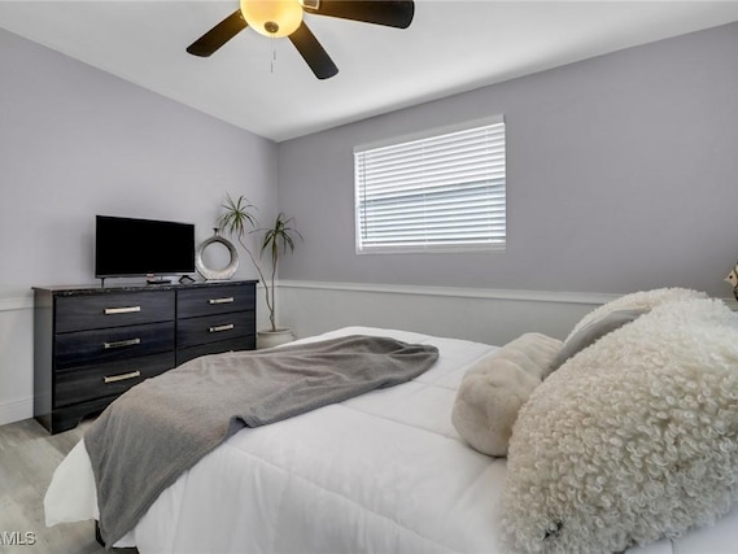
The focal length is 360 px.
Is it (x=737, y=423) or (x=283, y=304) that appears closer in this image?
(x=737, y=423)

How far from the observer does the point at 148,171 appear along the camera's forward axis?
311 cm

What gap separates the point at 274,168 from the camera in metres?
4.29

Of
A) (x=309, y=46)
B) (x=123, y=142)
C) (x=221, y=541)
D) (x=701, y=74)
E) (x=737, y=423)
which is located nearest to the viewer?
(x=737, y=423)

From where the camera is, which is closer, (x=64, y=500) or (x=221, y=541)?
(x=221, y=541)

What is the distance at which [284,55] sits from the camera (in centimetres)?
254

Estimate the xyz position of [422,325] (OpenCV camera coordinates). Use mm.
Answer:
(481, 438, 3312)

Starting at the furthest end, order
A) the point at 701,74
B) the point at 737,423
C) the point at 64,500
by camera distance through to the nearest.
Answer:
1. the point at 701,74
2. the point at 64,500
3. the point at 737,423

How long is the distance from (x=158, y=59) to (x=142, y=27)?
347mm

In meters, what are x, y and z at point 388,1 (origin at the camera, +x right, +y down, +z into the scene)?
(0.08, -1.17, 1.54)

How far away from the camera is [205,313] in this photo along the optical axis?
10.1 ft

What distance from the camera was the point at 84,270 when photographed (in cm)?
277

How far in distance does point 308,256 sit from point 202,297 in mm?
1336

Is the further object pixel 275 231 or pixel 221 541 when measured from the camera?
pixel 275 231

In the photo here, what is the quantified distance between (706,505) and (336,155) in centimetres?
374

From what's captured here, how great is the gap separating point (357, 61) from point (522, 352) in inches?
93.2

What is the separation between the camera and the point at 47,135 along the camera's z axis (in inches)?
99.9

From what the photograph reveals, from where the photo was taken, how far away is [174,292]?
285 centimetres

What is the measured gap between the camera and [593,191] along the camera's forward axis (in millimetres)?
2573

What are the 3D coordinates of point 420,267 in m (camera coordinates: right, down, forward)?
(0.47, -0.08, 3.35)

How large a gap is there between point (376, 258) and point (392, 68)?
1.65 meters

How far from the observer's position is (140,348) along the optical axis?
264 cm

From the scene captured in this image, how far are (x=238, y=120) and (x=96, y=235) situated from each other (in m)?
1.82
